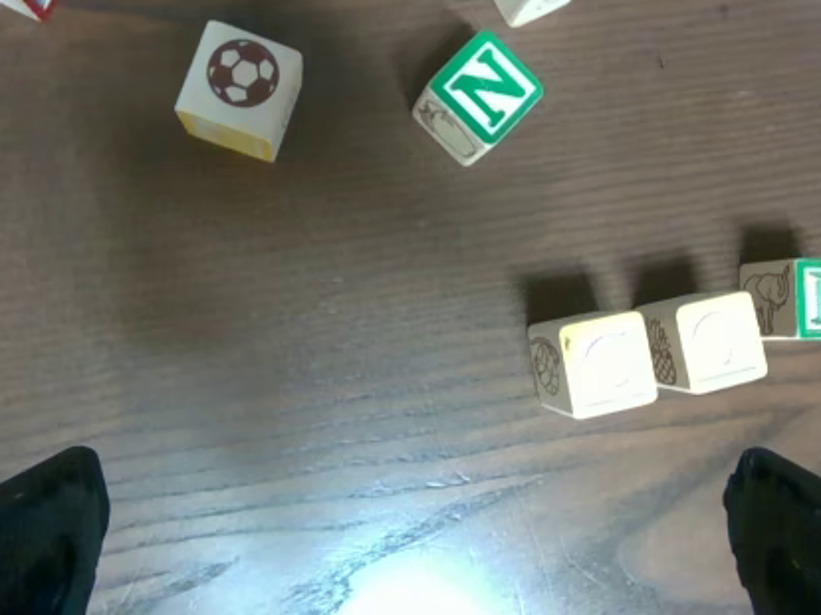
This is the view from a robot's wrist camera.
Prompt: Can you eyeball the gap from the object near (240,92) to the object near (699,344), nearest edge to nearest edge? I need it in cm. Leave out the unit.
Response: 13

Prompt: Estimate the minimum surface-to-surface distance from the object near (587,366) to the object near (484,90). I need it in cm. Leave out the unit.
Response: 6

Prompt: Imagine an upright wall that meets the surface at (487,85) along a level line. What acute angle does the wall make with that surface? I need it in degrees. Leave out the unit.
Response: 90

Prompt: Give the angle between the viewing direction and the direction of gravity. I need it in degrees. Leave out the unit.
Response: 10

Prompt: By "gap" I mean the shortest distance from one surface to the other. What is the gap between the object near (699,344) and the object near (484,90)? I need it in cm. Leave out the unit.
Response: 8

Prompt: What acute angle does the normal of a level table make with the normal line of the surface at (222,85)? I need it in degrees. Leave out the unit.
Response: 1

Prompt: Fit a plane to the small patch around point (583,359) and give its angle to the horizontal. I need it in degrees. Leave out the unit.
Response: 1

